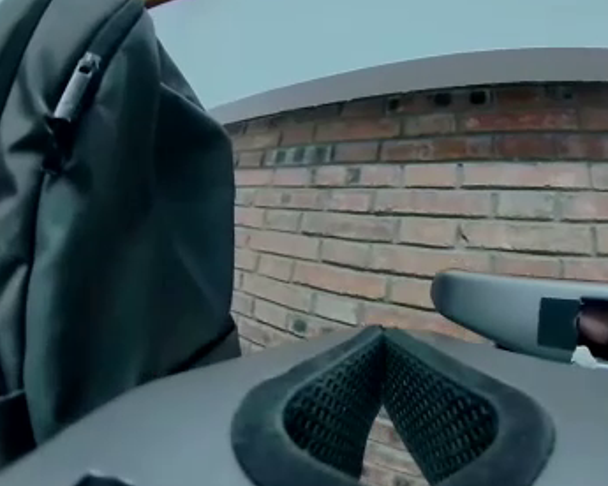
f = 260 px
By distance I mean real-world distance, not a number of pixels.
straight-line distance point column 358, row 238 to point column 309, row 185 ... 192 mm
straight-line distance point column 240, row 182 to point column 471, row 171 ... 647 mm
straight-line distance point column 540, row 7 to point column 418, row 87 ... 277 mm
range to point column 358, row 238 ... 552 mm
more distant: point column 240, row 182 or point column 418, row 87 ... point column 240, row 182
